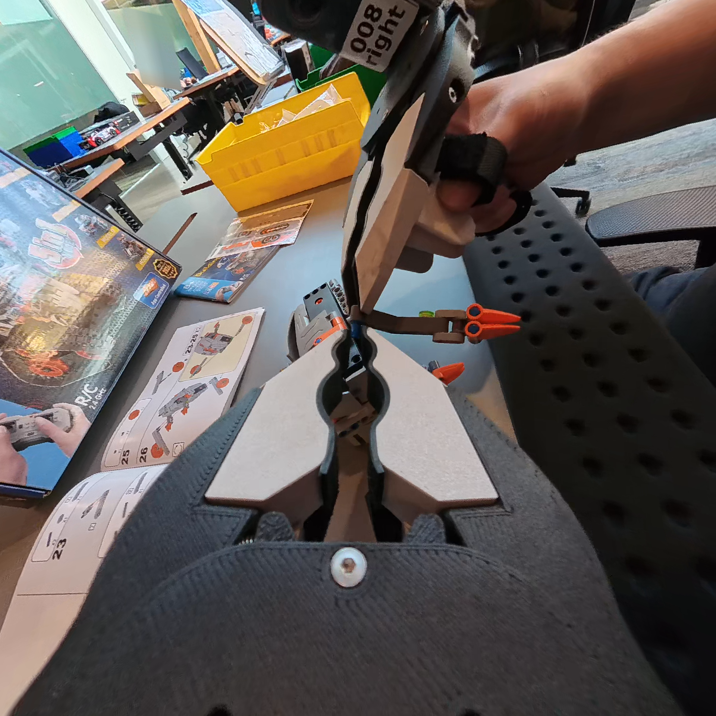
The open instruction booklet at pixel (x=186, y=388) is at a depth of 12.0 in.
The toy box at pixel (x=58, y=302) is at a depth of 12.0 in.
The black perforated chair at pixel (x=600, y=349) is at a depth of 7.4 in.
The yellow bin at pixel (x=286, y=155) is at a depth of 19.8 in.
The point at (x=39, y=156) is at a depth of 77.8 in.
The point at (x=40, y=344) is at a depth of 11.1 in.
